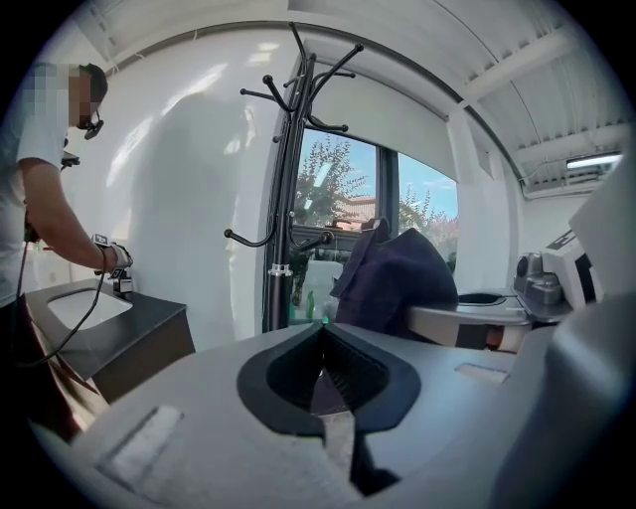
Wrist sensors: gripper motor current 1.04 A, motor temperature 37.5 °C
Estimate how far from the lens the point located at (393, 282) is. (in inches)
4.4 inches

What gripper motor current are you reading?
My gripper motor current is 1.04 A.

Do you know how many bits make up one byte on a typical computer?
Eight bits.

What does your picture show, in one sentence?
It shows a wide, rounded view of a white-walled room with a person working at a counter, a tall rack with hooks, and a window onto greenery.

How distant is point (241, 174) from the point located at (393, 282), in inches?
24.5 inches

Depth to point (273, 146), please. (in inches)
20.7 inches

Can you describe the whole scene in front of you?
I see a bright room with white walls, where a person in a light short-sleeved shirt stands at a dark-topped counter on the left. A black coat stand is in the middle near a window with trees and blue sky outside, and dark navy fabric is draped beside it. Grey and white equipment fills the right side, and the dark jaws of a gripper are at the bottom.

